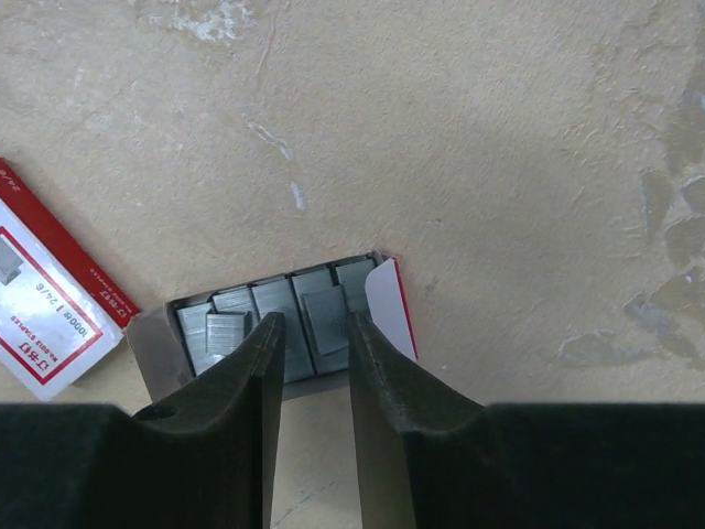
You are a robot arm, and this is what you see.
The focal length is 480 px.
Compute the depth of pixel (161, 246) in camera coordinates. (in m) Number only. 0.152
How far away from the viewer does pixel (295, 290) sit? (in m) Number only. 0.154
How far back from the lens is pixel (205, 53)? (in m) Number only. 0.142
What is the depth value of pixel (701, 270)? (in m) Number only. 0.170
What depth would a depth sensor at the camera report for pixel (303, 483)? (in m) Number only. 0.173
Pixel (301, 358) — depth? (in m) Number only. 0.156
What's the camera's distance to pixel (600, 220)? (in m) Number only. 0.164
